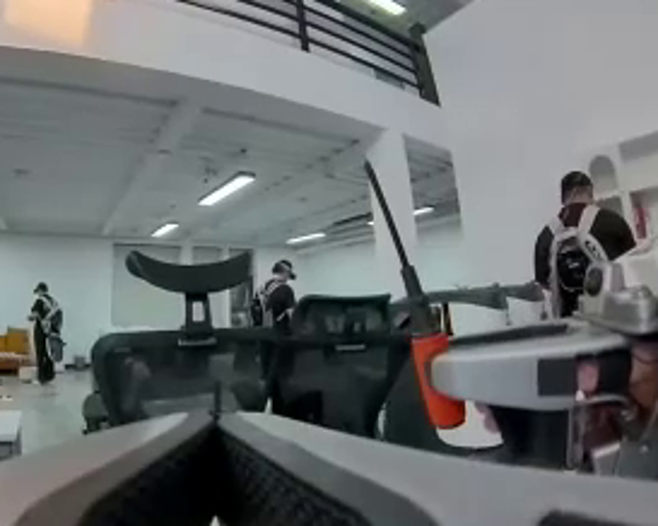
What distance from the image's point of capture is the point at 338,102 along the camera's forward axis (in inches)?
102.46

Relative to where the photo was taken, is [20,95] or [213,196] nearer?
[20,95]

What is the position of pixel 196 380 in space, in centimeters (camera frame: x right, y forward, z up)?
(-34.3, 91.4, -32.3)

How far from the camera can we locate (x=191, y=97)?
217.0 centimetres

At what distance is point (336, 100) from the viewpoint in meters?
2.586

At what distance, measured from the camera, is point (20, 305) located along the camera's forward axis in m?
4.491

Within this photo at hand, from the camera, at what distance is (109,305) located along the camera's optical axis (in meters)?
5.273

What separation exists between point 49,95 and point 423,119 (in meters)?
3.181

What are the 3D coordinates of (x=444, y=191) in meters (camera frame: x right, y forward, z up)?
(1.721, 5.456, 1.018)

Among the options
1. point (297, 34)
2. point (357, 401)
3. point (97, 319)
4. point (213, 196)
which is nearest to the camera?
point (357, 401)

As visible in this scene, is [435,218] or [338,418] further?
[435,218]

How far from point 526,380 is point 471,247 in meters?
3.492

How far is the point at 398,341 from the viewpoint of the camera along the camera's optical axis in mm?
1313

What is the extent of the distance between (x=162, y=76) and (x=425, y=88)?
9.859 feet

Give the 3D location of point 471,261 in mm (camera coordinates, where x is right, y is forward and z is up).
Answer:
(1312, 3444, 4)

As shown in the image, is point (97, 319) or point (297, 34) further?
point (97, 319)

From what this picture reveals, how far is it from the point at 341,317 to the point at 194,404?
0.522 metres

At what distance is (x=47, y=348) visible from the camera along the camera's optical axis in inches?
171.47

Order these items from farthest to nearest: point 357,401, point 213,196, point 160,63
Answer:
point 213,196
point 160,63
point 357,401

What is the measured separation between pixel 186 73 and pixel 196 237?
4.206 m

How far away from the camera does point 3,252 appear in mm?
4314

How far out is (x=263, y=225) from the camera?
587.7cm

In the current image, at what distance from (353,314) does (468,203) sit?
2.685 meters
